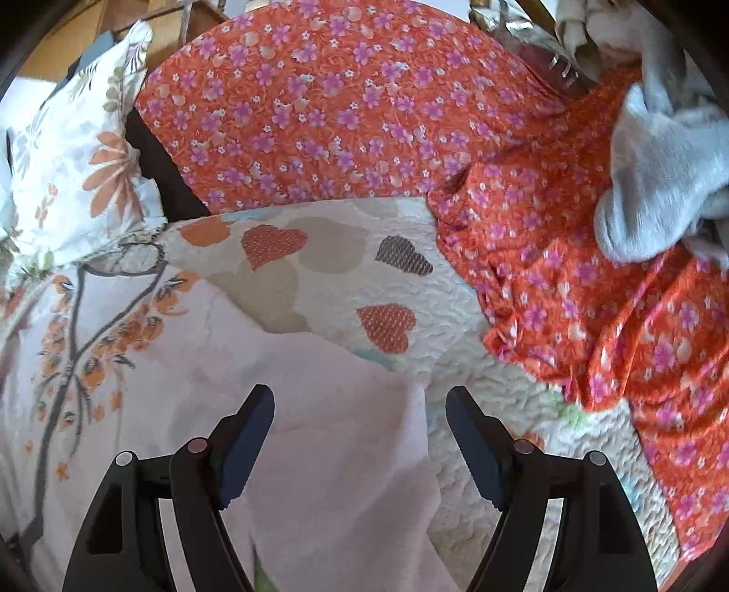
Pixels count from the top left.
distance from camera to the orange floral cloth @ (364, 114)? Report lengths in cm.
That's 35.2 cm.

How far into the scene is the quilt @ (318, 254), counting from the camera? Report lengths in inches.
Depth: 11.9 in.

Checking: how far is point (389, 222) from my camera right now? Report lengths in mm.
That's 354 mm.

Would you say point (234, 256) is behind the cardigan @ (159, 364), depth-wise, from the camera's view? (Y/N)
Y

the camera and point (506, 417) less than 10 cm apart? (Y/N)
N

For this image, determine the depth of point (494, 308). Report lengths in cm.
It's 25.9 cm away.

